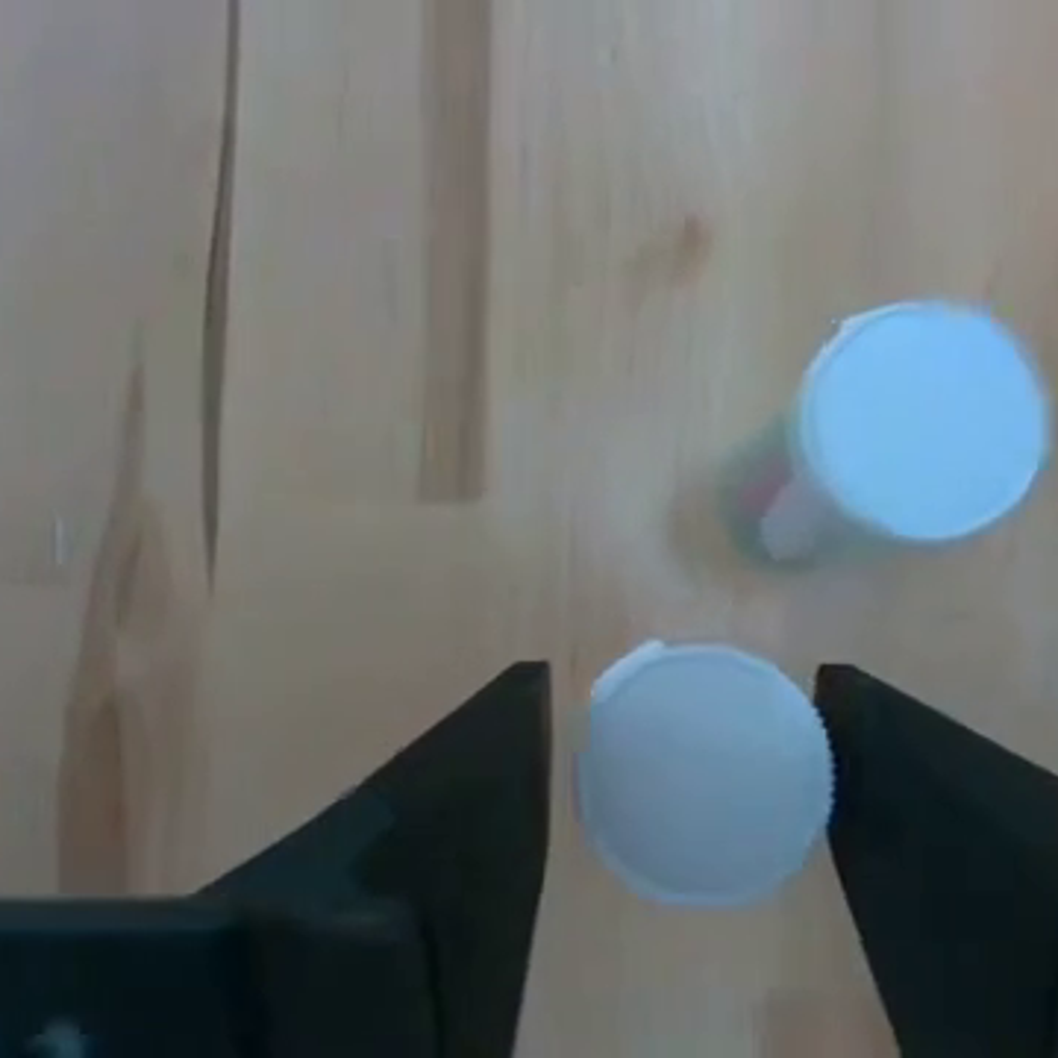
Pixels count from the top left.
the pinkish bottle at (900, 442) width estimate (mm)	27
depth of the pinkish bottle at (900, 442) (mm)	99
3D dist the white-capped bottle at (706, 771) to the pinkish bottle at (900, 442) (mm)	39
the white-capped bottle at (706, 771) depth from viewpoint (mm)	95
